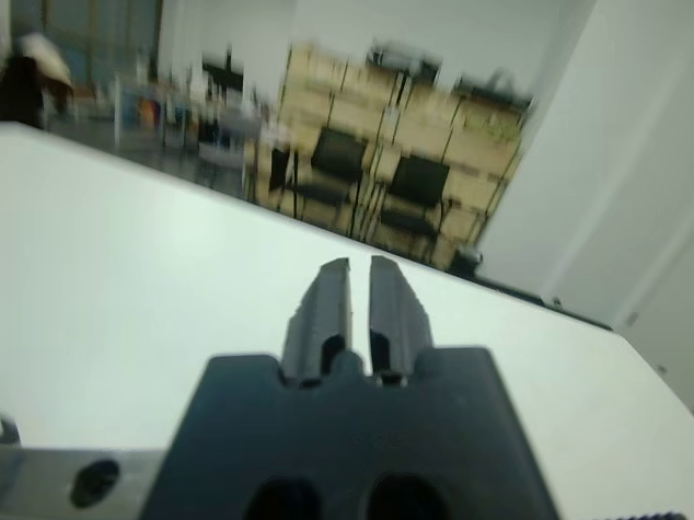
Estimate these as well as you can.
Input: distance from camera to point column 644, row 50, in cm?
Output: Depth: 189.7 centimeters.
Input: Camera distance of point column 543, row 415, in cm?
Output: It's 33.0 centimeters away.
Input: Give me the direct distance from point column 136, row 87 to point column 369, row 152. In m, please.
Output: It comes to 2.271 meters.
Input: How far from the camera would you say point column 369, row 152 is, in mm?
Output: The depth is 2761 millimeters.
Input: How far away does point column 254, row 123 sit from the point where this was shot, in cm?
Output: It's 253.7 centimeters away.
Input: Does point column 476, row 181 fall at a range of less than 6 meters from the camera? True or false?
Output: True
